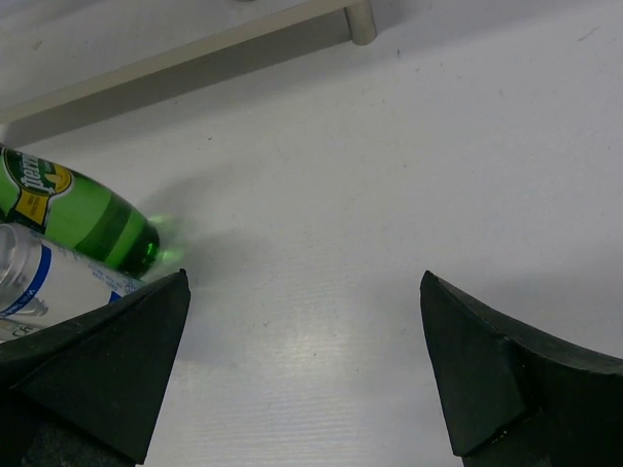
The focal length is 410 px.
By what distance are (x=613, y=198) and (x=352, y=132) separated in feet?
0.644

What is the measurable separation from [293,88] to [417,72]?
11.7 cm

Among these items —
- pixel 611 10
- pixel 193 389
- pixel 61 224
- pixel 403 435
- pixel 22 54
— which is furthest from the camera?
pixel 22 54

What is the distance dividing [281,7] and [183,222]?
0.205 meters

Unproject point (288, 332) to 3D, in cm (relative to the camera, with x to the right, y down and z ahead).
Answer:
(-1.6, 7.2, 29.3)

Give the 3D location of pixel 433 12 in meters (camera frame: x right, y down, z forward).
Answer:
(0.115, -0.209, 0.378)

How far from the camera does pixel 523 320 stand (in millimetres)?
248

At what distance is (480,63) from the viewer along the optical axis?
338mm

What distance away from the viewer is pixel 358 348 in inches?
10.73

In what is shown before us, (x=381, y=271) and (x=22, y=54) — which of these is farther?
(x=22, y=54)

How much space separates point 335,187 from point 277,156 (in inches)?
2.63

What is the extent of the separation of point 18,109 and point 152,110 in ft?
0.430

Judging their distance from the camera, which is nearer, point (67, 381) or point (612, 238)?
point (67, 381)

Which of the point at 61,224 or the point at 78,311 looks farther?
the point at 61,224

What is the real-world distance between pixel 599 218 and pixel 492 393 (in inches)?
9.13

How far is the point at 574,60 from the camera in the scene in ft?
1.023

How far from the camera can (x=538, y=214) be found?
0.272 meters

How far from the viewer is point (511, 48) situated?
33.4 cm

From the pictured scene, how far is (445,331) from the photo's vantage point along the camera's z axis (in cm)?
11.9

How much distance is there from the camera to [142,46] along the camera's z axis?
15.14 inches

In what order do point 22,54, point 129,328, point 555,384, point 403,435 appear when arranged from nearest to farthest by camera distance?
point 555,384 < point 129,328 < point 403,435 < point 22,54

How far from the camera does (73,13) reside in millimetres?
456

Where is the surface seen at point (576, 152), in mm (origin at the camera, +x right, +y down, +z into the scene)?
(187, -57, 281)
